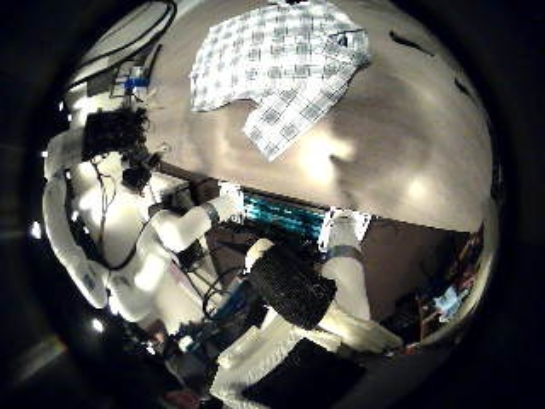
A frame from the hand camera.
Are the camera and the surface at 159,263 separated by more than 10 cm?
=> yes
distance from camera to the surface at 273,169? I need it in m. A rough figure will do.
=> 0.32 m
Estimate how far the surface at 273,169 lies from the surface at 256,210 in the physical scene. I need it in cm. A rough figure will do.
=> 24 cm
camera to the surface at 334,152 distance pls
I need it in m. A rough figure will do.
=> 0.24 m
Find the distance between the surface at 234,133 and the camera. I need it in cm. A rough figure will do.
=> 34 cm
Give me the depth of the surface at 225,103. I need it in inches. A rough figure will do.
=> 12 in
